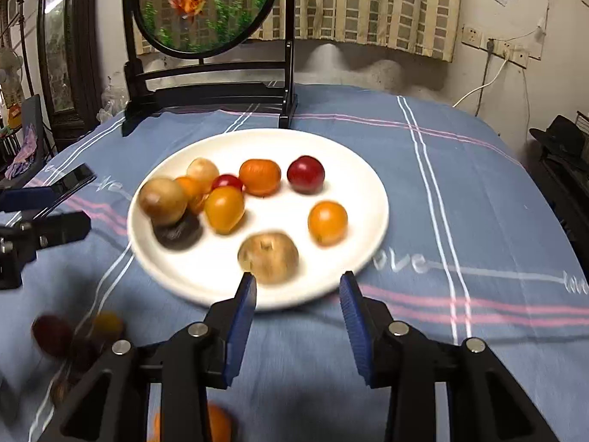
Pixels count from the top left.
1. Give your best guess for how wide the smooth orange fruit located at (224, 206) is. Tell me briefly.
Around 3.5 cm, I'd say.
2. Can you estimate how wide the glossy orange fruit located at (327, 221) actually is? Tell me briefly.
The glossy orange fruit located at (327, 221): about 3.4 cm.
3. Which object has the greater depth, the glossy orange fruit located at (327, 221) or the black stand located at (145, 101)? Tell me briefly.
the black stand
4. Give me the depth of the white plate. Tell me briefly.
Somewhere near 20.7 cm.
